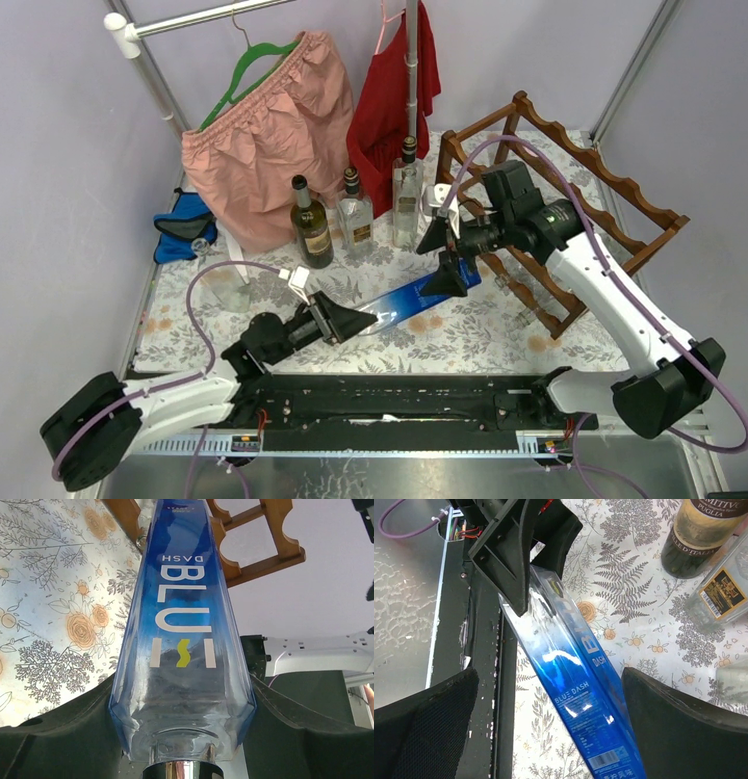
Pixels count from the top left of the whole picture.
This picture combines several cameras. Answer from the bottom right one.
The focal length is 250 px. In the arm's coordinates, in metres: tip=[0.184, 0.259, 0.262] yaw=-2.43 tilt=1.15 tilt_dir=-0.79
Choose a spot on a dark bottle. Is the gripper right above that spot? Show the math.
Dark bottle: at (699, 534)
Spot straight below the gripper: (568, 687)
Error right in the image ≈ 0.163 m
Error up in the image ≈ 0.187 m
Image right, in the arm's axes = (cos(yaw), sin(yaw)) = (cos(-2.43), sin(-2.43)) = (-0.757, -0.653)
Image up, in the arm's axes = (-sin(yaw), cos(yaw)) = (0.653, -0.757)
Move = error right × image right + error up × image up = 0.163 × (-0.757, -0.653) + 0.187 × (0.653, -0.757) = (-0.001, -0.248) m
Goal = tip + move = (0.184, 0.259) + (-0.001, -0.248) = (0.183, 0.011) m
Length of the move = √((-0.001)² + (-0.248)²) = 0.248 m
Lined up (within 0.02 m)? 0.248 ≥ 0.02, so no
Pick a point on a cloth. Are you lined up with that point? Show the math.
Cloth: at (652, 616)
Spot straight below the gripper: (568, 687)
Error right in the image ≈ 0.123 m
Error up in the image ≈ 0.125 m
Image right, in the arm's axes = (cos(yaw), sin(yaw)) = (cos(-2.43), sin(-2.43)) = (-0.757, -0.653)
Image up, in the arm's axes = (-sin(yaw), cos(yaw)) = (0.653, -0.757)
Move = error right × image right + error up × image up = 0.123 × (-0.757, -0.653) + 0.125 × (0.653, -0.757) = (-0.011, -0.175) m
Goal = tip + move = (0.184, 0.259) + (-0.011, -0.175) = (0.173, 0.084) m
Length of the move = √((-0.011)² + (-0.175)²) = 0.175 m
Lined up (within 0.02 m)? 0.175 ≥ 0.02, so no
